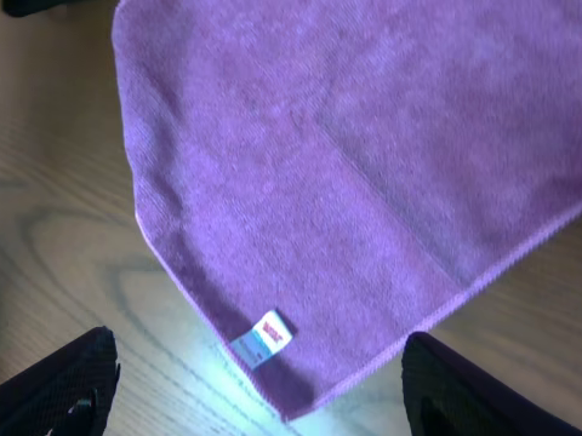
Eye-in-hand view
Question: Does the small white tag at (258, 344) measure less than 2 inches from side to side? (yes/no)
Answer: yes

